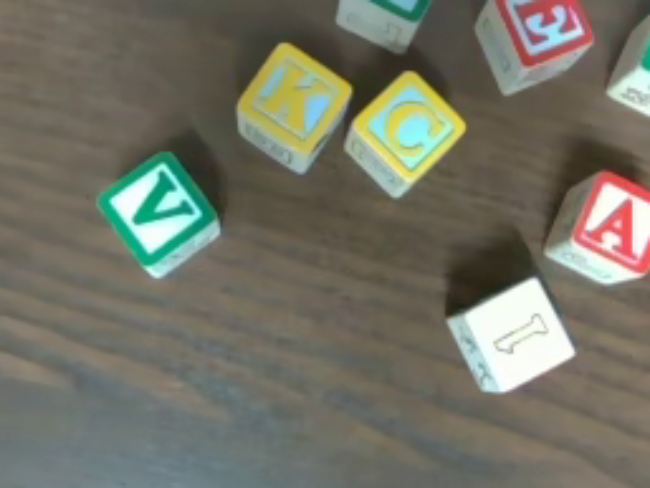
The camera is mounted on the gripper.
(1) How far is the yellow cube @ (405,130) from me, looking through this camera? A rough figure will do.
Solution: roughly 11 in
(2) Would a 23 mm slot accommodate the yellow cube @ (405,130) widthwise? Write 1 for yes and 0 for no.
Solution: 0
